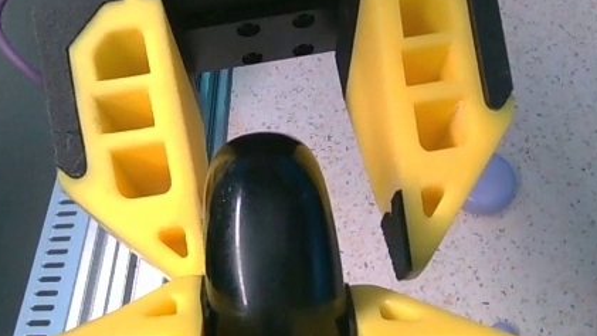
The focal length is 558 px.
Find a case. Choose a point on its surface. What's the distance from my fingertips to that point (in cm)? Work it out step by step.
Where the fingertips would meet: at (284, 312), depth ≈ 9.3 cm
Case: at (271, 243), depth ≈ 7.6 cm
Ahead = object depth − fingertip depth = 7.6 − 9.3 = -1.7 cm
Right of the fingertips ≈ -0.2 cm
Down from the fingertips ≈ -1.6 cm
Distance = √(ahead² + right² + down²) = √((-1.7)² + (-0.2)² + (-1.6)²) = 2.3 cm
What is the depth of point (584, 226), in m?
0.385
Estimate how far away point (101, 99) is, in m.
0.107
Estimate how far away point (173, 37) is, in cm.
12.6
